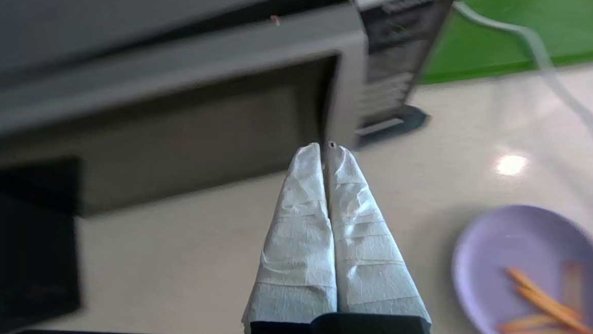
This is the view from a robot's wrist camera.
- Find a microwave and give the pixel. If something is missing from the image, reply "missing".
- (165, 121)
